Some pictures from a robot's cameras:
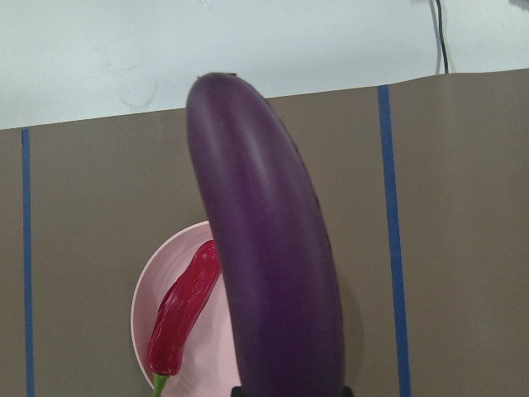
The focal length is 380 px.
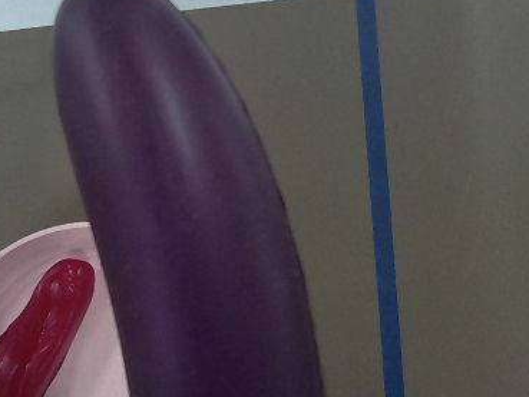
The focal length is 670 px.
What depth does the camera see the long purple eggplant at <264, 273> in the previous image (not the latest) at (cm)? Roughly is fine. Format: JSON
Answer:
{"answer_cm": 10}
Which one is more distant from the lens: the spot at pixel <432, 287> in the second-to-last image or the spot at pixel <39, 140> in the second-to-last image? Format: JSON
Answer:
{"answer": "spot at pixel <39, 140> in the second-to-last image"}
